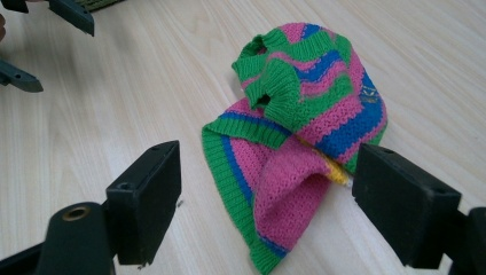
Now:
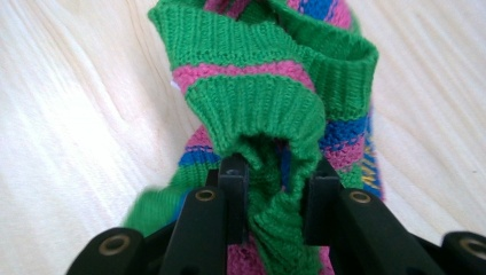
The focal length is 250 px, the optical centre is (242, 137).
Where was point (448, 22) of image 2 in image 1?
[439, 49]
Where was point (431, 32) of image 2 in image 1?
[427, 55]
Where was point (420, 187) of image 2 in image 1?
[432, 146]
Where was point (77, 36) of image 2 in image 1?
[208, 66]
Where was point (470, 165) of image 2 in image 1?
[472, 133]
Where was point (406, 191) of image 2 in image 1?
[421, 149]
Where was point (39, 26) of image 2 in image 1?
[190, 63]
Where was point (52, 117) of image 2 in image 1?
[193, 104]
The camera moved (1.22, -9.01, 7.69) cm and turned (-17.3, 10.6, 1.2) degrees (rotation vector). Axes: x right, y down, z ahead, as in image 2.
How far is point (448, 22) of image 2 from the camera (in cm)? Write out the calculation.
Match in image 1: (439, 49)
Lens distortion: small
Corrected for the turn = (439, 49) rotated by (17.3, -10.6, -1.2) degrees = (394, -34)
Parallax in y = -34 - 22 = -56 px
Pixels from centre = -34 - 137 = -171 px
Depth = (focal length * move down - pixels from centre * move ahead) / parallax = (250 * (-9.01) - (-171) * 7.69) / (-56) = (-2252.5 - (-1314.99)) / (-56) = -937.51 / (-56) = 16.7 cm
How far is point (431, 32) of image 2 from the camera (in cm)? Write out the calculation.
Match in image 1: (427, 55)
Lens distortion: small
Corrected for the turn = (427, 55) rotated by (17.3, -10.6, -1.2) degrees = (382, -28)
Parallax in y = -28 - 32 = -60 px
Pixels from centre = -28 - 137 = -165 px
Depth = (focal length * move down - pixels from centre * move ahead) / parallax = (250 * (-9.01) - (-165) * 7.69) / (-60) = (-2252.5 - (-1268.85)) / (-60) = -983.65 / (-60) = 16.4 cm
